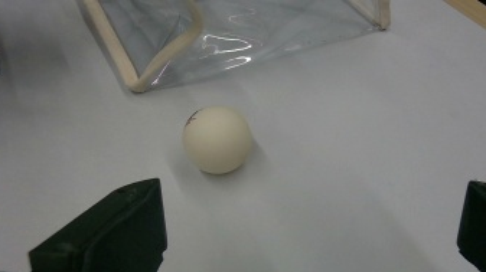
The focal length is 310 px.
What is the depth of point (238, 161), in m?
0.181
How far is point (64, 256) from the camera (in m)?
0.055
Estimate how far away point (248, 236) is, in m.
0.173
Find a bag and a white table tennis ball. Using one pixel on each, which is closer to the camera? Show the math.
Bag: pixel (176, 41), depth ≈ 21.0 cm
White table tennis ball: pixel (217, 138), depth ≈ 16.8 cm
Compare the depths: 16.8 < 21.0
Closer: white table tennis ball
